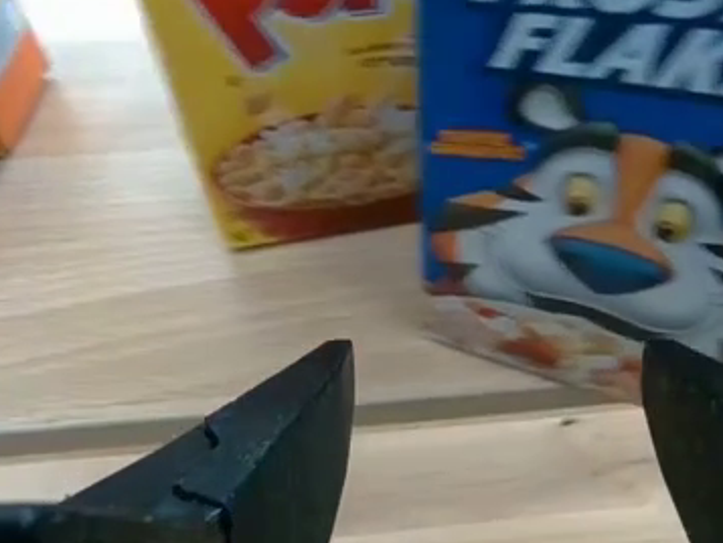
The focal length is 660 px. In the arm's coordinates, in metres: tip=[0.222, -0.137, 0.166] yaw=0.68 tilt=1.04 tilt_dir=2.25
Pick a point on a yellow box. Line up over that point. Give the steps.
Yellow box: pixel (298, 51)
Where the gripper would land: (494, 456)
Gap right in the image ≈ -0.041 m
Gap up in the image ≈ 0.063 m
Image right, in the arm's axes = (cos(yaw), sin(yaw)) = (cos(0.68), sin(0.68)) = (0.778, 0.629)
Image up, in the arm's axes = (-sin(yaw), cos(yaw)) = (-0.629, 0.778)
Move = gap right × image right + gap up × image up = -0.041 × (0.778, 0.629) + 0.063 × (-0.629, 0.778) = (-0.072, 0.023) m
Goal = tip + move = (0.222, -0.137) + (-0.072, 0.023) = (0.150, -0.114) m
Distance to move = √((-0.072)² + 0.023²) = 0.076 m
Lined up already (within 0.02 m)? 0.076 ≥ 0.02, so no
